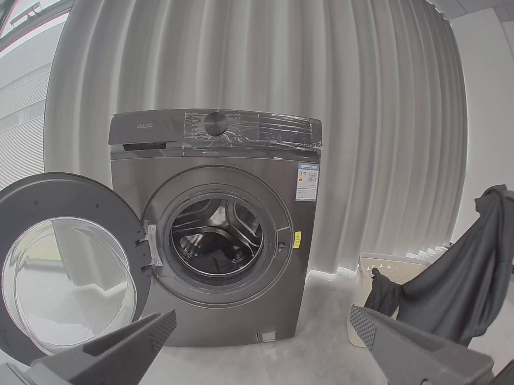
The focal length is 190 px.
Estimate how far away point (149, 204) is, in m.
0.462
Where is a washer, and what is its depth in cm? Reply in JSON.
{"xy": [222, 186], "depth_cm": 48.8}
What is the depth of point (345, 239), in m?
1.195
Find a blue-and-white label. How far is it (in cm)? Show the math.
Pixel: (308, 171)
Endpoints: (305, 201), (309, 163)
Size in pixels = sqrt((309 - 305)^2 + (201 - 163)^2) = 38 px
Physical size: about 10.8 cm
Distance = focal length * physical size / size in pixels = 190 * 10.8 / 38 = 54.0 cm
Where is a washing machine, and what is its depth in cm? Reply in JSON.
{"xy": [200, 228], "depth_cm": 78.2}
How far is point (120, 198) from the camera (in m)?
0.377
